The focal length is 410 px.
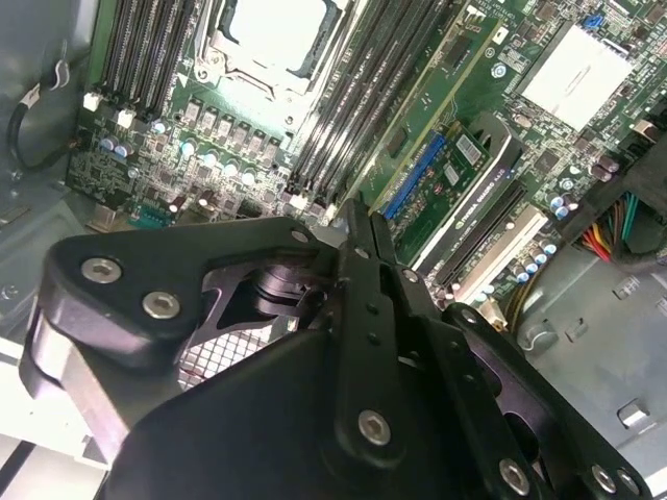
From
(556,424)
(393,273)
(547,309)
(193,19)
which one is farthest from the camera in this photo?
(547,309)

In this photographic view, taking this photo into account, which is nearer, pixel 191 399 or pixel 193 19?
pixel 191 399

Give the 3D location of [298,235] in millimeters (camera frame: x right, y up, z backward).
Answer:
(-10, 3, -121)

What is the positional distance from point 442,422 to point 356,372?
0.021 m

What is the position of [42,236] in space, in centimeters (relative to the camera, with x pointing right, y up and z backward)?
(-15.3, 0.5, -21.6)

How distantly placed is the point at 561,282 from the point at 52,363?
29.4 cm

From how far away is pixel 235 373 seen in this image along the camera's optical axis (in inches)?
2.87

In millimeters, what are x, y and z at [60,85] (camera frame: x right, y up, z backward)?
(-153, 91, -230)

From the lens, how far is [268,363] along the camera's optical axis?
0.254ft

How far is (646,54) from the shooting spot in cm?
22.6

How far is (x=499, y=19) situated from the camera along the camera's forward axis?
0.219m

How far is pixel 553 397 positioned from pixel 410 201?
0.544 ft

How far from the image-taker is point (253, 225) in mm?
112

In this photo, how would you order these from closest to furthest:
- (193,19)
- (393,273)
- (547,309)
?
(393,273) → (193,19) → (547,309)

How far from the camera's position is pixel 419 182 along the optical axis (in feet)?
0.822

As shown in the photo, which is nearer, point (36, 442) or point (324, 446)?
point (324, 446)

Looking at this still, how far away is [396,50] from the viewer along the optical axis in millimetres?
228

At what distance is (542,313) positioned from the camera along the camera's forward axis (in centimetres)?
28.5

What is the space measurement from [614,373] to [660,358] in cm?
2.4

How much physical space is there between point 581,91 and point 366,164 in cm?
12.7

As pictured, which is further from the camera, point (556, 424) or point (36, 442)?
point (36, 442)

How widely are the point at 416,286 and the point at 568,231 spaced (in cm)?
18.9

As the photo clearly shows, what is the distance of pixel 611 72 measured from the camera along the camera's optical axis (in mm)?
221
